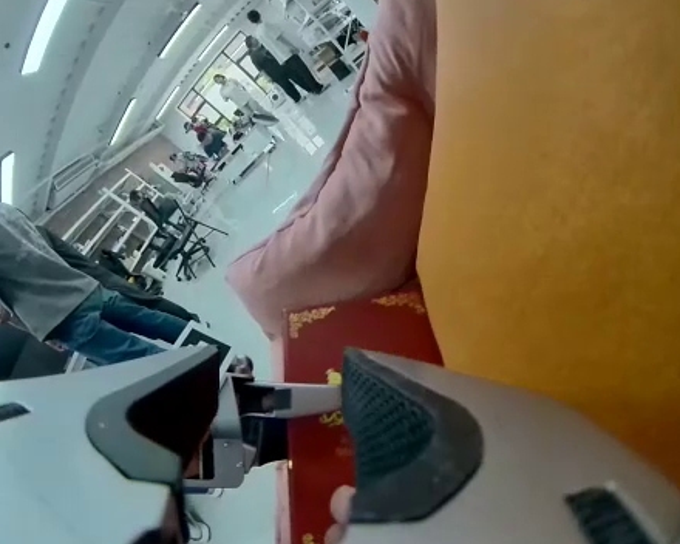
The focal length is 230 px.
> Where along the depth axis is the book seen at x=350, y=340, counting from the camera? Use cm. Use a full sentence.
Looking through the camera, the book seen at x=350, y=340 is about 26.4 centimeters away.
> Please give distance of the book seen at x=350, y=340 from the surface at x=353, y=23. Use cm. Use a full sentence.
distance from the book seen at x=350, y=340 to the surface at x=353, y=23 is roughly 381.2 centimeters
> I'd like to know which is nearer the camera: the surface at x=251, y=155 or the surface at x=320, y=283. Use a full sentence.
For the surface at x=251, y=155 versus the surface at x=320, y=283, closer to the camera is the surface at x=320, y=283.
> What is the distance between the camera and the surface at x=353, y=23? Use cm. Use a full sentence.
The camera is separated from the surface at x=353, y=23 by 213.4 centimeters.
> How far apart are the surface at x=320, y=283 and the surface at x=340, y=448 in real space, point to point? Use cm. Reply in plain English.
Straight-line distance, the surface at x=320, y=283 to the surface at x=340, y=448: 19.8 centimeters.
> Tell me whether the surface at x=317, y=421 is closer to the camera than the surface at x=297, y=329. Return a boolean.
True
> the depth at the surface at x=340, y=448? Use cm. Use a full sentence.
In camera coordinates, the surface at x=340, y=448 has a depth of 20.9 centimeters.
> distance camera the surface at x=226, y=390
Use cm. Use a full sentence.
In this image, the depth of the surface at x=226, y=390 is roughly 18.5 centimeters.
